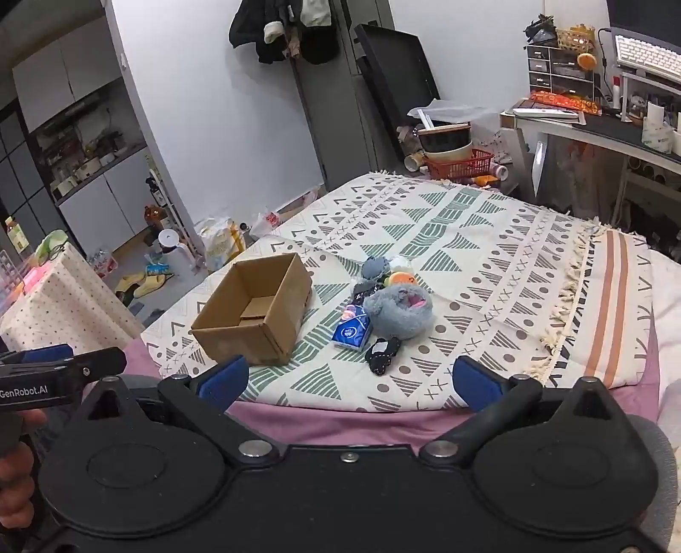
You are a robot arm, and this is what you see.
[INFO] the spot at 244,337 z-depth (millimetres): 453
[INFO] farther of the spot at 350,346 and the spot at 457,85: spot at 457,85
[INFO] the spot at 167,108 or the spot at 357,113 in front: spot at 167,108
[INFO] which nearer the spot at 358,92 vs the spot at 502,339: spot at 502,339
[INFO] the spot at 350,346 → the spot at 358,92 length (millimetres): 875
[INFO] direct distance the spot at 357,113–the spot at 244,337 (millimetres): 1408
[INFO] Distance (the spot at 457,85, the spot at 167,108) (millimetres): 1299
